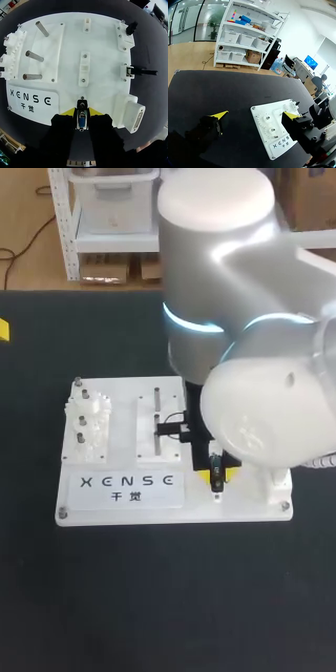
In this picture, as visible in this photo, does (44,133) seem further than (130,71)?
Yes

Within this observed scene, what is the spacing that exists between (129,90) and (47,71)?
0.159 meters

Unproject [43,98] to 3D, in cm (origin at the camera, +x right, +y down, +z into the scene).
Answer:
(-7.4, 2.7, 12.1)

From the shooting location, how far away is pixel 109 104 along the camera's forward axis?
0.131m

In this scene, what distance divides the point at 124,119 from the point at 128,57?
11.9 cm

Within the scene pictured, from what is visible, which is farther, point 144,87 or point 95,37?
point 144,87

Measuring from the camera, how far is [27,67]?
0.374ft

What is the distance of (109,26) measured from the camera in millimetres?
117

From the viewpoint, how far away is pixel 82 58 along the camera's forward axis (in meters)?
0.119

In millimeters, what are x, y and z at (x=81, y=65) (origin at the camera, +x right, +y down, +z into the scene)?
(-4, -30, 116)

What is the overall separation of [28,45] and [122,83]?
21.1 cm

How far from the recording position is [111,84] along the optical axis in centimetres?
12.8

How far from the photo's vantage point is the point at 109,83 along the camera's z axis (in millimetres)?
128

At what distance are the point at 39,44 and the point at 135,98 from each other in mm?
197

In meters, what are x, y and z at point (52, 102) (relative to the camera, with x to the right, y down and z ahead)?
(-0.056, 0.034, 0.123)

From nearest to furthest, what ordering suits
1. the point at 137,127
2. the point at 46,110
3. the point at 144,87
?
the point at 137,127 → the point at 46,110 → the point at 144,87

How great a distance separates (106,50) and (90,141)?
21.3 cm

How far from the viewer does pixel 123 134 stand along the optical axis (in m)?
0.154

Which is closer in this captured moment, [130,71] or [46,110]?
[130,71]

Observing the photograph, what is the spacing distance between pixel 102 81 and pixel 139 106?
0.246 ft

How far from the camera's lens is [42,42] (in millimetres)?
108

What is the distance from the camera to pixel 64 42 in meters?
0.116

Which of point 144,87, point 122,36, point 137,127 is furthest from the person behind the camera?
point 144,87
